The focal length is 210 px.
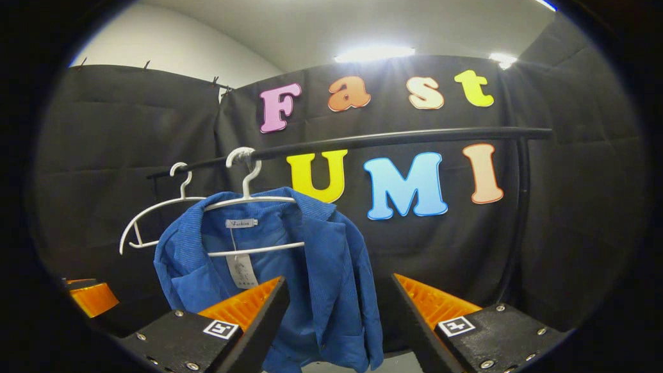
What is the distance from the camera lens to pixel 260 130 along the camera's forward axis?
1.147m

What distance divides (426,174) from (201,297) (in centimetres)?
92.8

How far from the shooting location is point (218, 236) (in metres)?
0.305

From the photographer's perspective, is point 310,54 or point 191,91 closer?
point 191,91

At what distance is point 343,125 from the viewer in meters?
1.007

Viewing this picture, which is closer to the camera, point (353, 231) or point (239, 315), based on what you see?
point (239, 315)

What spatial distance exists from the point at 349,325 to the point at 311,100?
45.10 inches

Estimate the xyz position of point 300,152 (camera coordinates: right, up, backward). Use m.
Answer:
(-0.043, 0.054, -0.281)

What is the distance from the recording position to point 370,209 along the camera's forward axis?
36.89 inches

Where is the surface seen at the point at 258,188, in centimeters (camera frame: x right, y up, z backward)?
(-42.1, -1.5, -113.1)

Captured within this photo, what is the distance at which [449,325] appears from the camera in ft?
0.194

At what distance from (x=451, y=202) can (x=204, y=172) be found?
1.471 meters

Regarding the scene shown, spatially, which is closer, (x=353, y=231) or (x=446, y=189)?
(x=353, y=231)

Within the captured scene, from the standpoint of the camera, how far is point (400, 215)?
0.882 metres

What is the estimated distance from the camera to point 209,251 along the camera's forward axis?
288 millimetres

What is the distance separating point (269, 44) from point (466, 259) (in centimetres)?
319.7

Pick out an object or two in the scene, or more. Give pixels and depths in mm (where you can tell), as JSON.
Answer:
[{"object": "empty white hanger", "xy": [154, 216]}, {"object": "blue corduroy jacket", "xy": [327, 280], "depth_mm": 335}, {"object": "black rail", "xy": [375, 140], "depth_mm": 246}]

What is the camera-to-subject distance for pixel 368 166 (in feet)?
3.140
